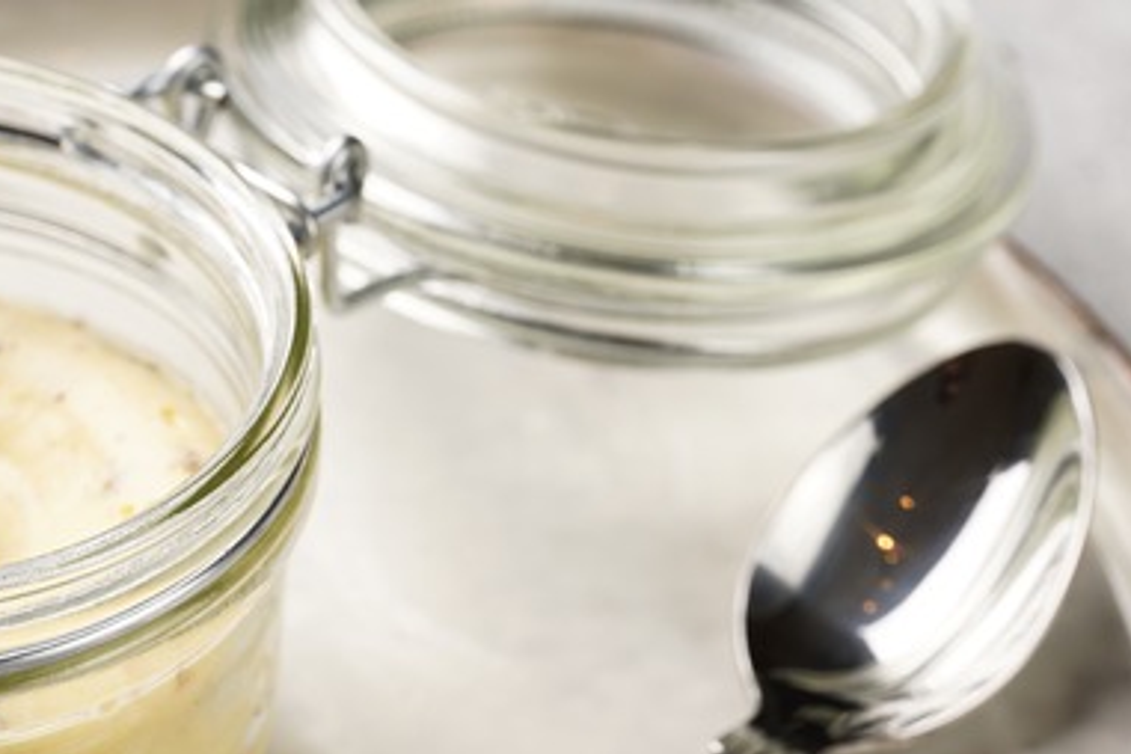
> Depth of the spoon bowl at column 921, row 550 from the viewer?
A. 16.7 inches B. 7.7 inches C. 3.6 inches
A.
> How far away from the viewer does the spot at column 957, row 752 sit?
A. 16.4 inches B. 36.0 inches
A.
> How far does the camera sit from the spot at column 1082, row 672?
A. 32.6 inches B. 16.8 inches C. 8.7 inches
B.
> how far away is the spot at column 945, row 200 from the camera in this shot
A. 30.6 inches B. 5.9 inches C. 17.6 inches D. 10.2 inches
C.
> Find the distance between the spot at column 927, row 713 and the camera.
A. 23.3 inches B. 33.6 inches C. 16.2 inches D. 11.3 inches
C.
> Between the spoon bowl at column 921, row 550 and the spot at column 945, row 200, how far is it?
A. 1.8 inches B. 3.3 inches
A.
